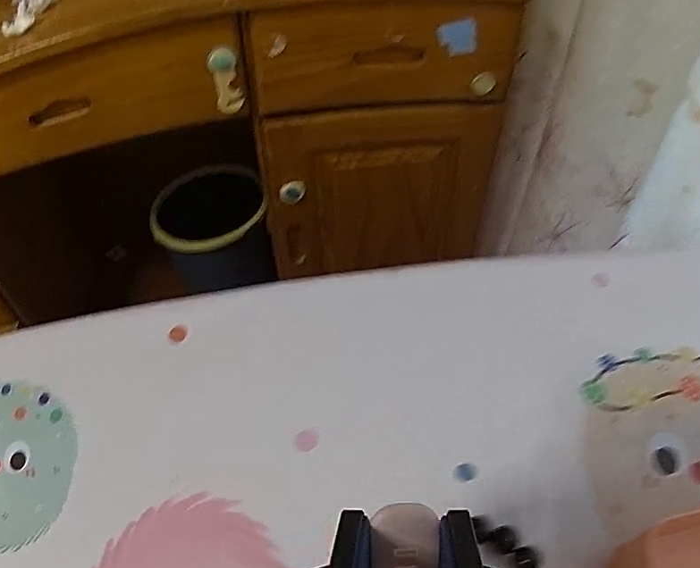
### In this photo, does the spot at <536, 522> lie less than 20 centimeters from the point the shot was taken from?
No.

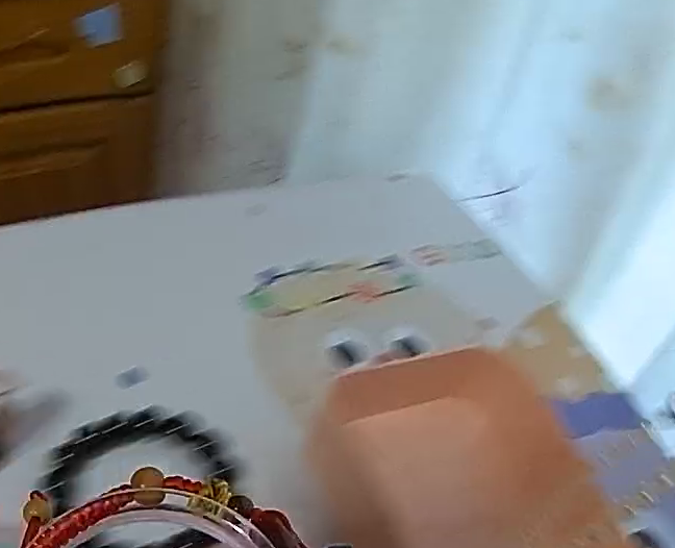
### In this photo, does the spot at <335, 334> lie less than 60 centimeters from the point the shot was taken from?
Yes.

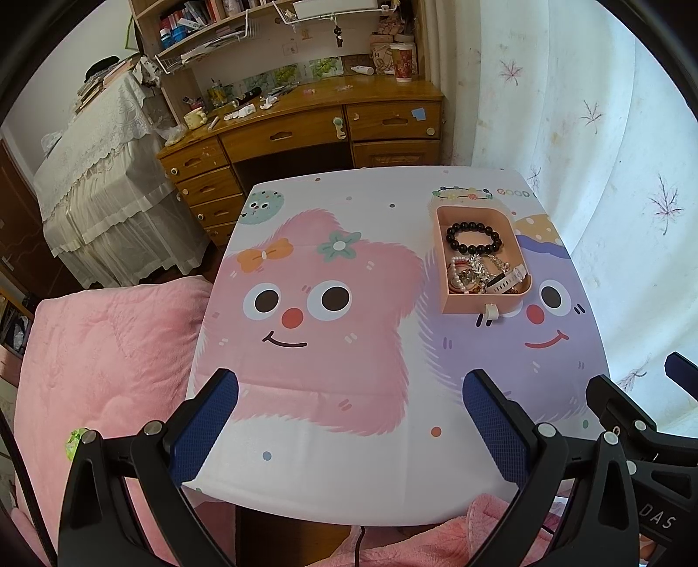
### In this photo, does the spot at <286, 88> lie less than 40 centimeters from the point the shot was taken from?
No.

